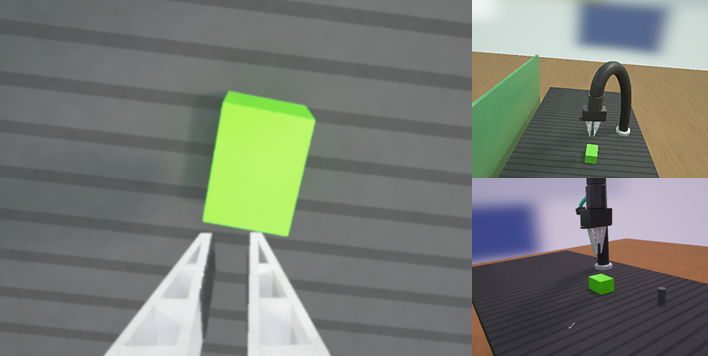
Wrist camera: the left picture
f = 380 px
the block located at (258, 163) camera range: 24.1 cm.
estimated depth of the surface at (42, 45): 26.9 cm.
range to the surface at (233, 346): 35.6 cm.
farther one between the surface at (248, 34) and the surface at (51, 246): The surface at (51, 246).
